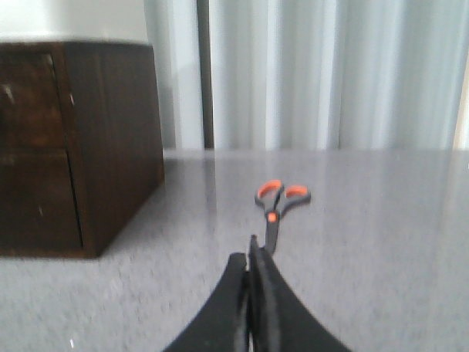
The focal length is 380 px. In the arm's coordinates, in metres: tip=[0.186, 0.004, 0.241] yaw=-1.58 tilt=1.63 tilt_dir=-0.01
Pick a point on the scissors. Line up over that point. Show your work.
Scissors: at (276, 201)
Spot straight below the gripper: below the picture
Offset right in the picture ~ 0.032 m
Offset up in the picture ~ 0.389 m
Picture right, in the arm's axes = (cos(yaw), sin(yaw)) = (cos(-1.58), sin(-1.58)) = (-0.009, -1.000)
Picture up, in the arm's axes = (-sin(yaw), cos(yaw)) = (1.000, -0.009)
Move = offset right * picture right + offset up * picture up = 0.032 * (-0.009, -1.000) + 0.389 * (1.000, -0.009) = (0.389, -0.036) m
Goal = tip + move = (0.186, 0.004) + (0.389, -0.036) = (0.575, -0.032) m
Distance to move = sqrt(0.389**2 + (-0.036)**2) = 0.391 m
Lined up before moving (within 0.02 m)? 0.391 >= 0.02, so no
